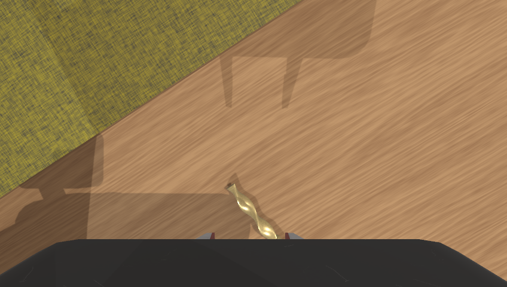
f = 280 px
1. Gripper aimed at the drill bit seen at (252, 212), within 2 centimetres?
yes
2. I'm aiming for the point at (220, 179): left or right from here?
left
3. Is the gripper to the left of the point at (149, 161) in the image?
no
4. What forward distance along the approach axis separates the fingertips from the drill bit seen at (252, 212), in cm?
7.8 centimetres
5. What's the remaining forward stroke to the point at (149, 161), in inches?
3.4 inches
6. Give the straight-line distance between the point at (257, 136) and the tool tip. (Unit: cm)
10.1 centimetres
